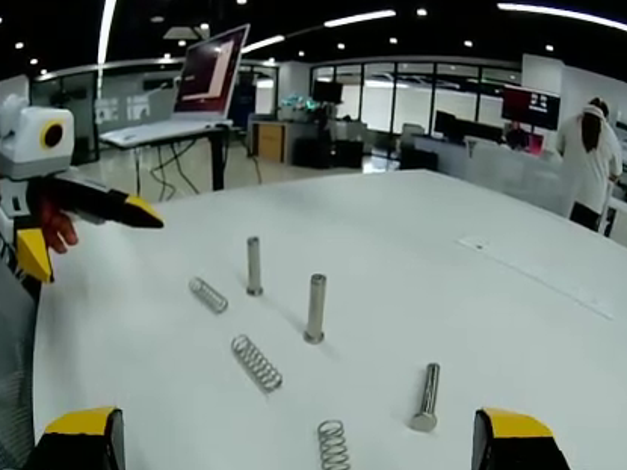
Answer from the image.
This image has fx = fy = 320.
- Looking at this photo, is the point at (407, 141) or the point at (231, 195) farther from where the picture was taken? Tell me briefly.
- The point at (407, 141) is the farther one.
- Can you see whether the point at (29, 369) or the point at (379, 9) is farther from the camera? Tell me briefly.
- The more distant is the point at (379, 9).
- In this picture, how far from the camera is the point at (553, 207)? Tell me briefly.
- 0.914 meters, roughly.
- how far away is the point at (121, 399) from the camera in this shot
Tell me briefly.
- It's 0.170 meters away.
